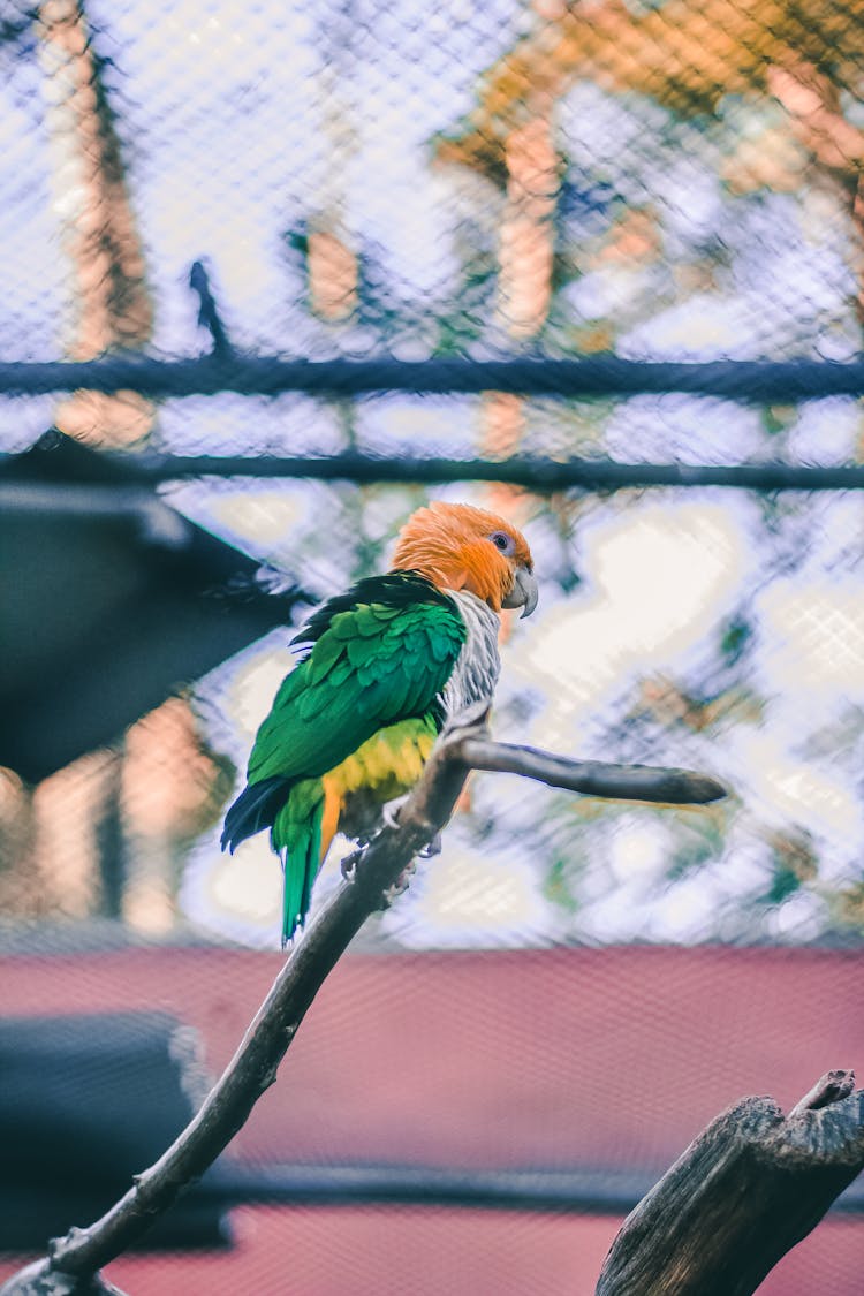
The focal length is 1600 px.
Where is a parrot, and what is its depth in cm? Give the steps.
Location: (381, 691)
Edge pixels: (283, 947), (498, 516)
Apparent span = sqrt((498 - 283)^2 + (947 - 516)^2) = 482 px
True span ≈ 22.0 cm
Depth = focal length * true span / apparent span = 1600 * 22.0 / 482 = 73.0 cm
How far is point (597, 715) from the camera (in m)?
0.931
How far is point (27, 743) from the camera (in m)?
0.847
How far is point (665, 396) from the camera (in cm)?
79.6
